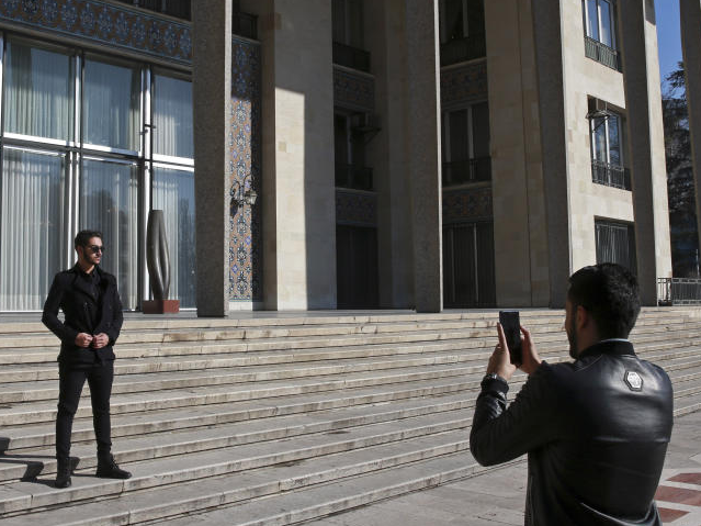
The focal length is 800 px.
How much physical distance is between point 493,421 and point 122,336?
726 centimetres

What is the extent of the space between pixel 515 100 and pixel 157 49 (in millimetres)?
9565

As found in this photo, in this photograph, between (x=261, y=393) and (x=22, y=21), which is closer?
(x=261, y=393)

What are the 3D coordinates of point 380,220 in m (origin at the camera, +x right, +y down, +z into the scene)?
(0.79, -1.16, 21.85)

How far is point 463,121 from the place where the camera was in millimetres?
22737

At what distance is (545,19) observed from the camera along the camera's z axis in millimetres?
18723

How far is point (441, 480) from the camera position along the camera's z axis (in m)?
6.94

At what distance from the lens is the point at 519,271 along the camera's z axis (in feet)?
68.8

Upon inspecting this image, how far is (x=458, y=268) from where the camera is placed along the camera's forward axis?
22335 millimetres

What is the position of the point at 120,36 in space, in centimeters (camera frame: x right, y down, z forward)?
(-468, -459, 1596)

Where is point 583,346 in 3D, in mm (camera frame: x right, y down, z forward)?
(608, 218, 2149)

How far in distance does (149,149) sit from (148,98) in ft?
3.59

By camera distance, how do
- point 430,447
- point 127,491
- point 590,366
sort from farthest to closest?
point 430,447
point 127,491
point 590,366

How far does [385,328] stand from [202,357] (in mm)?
3857

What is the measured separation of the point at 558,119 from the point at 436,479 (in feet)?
43.9

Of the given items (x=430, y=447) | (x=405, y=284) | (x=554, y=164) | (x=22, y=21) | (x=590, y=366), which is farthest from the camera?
(x=405, y=284)

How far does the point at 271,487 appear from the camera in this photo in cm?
608

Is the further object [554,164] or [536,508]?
[554,164]

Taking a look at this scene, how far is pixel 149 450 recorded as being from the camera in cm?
633

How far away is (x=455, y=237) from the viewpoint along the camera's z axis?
22.4 m

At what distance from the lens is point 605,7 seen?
2442 cm

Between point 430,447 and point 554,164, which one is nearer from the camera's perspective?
point 430,447

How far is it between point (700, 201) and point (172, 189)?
1681 cm
